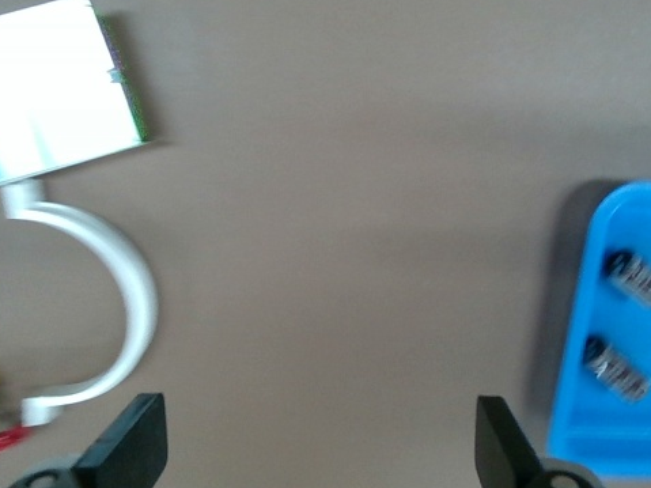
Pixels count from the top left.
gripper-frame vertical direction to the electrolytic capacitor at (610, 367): down
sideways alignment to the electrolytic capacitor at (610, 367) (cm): 22.5 to the right
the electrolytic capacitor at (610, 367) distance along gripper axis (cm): 26.8
